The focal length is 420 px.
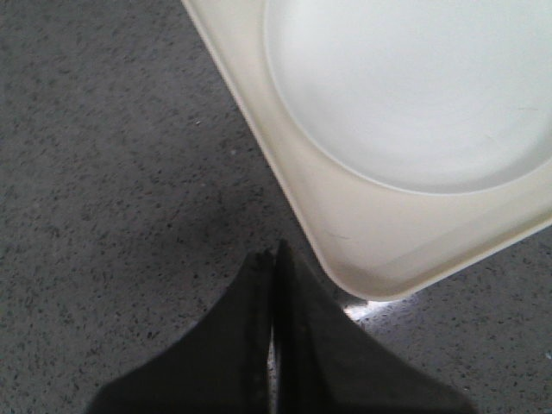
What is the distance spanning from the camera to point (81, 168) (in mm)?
250

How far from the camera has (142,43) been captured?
25.8cm

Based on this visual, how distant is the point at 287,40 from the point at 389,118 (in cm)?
7.5

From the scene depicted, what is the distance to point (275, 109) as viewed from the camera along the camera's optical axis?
24.7 centimetres

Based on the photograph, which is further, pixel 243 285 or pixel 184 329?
pixel 184 329

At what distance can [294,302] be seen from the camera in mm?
93

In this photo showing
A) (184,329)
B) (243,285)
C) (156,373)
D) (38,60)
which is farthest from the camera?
(38,60)

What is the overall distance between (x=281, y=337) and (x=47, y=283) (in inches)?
7.52

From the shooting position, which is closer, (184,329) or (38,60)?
(184,329)

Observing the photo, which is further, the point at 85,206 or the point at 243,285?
the point at 85,206

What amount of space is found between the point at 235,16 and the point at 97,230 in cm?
15.0

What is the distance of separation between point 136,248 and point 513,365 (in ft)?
0.702

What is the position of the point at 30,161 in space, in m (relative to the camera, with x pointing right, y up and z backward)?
(-0.145, 0.015, -0.252)

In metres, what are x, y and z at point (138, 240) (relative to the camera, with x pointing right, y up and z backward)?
(-0.079, -0.030, -0.243)

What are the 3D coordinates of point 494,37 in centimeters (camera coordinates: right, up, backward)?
(12.5, 8.6, -24.5)

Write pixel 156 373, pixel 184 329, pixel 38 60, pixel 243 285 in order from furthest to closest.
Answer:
pixel 38 60 → pixel 184 329 → pixel 243 285 → pixel 156 373

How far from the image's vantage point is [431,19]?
9.78 inches

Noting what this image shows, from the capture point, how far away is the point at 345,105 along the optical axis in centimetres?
24.4

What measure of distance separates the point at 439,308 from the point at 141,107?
8.06 inches

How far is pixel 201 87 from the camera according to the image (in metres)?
0.253

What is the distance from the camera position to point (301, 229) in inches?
9.41

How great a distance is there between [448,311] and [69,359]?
210 millimetres

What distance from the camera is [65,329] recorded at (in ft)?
0.781
